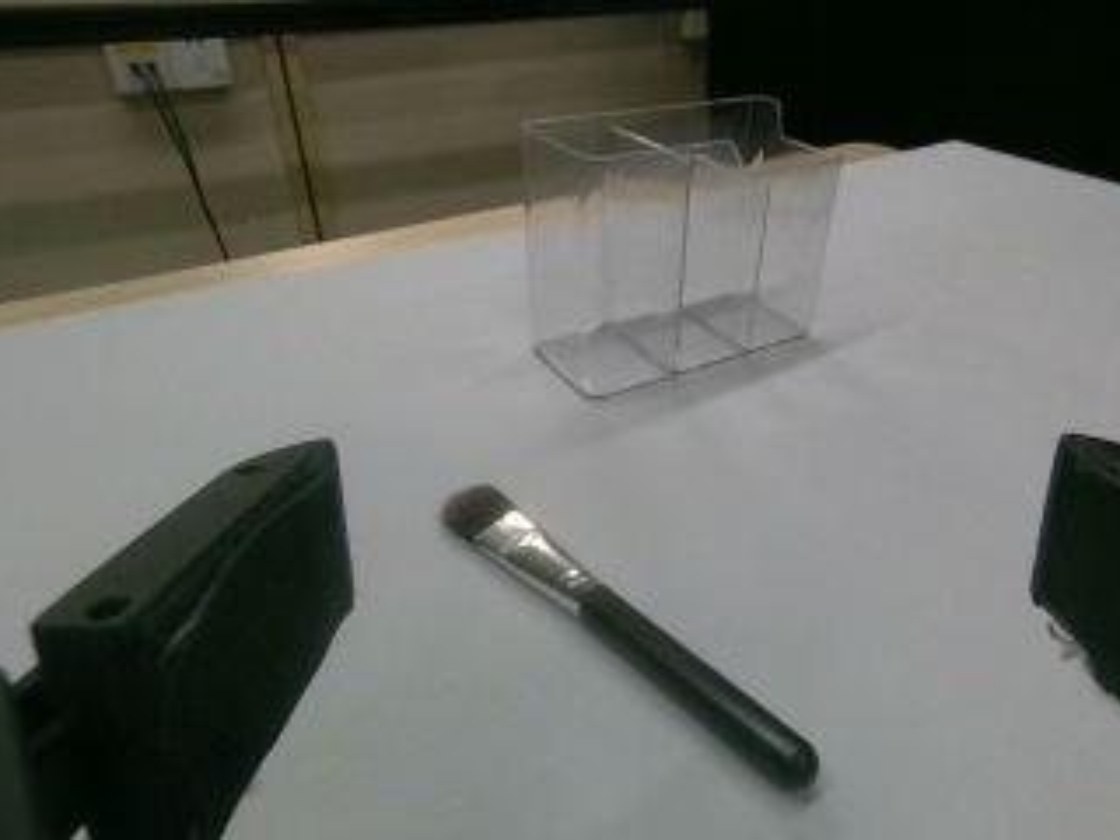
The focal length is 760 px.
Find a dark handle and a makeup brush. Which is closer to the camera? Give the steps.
Dark handle: pixel (761, 740), depth ≈ 17.9 cm
Makeup brush: pixel (484, 516), depth ≈ 25.0 cm
Depths: 17.9 < 25.0
Closer to the camera: dark handle
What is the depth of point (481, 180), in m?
1.642
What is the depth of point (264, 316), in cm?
37.8
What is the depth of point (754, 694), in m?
0.200
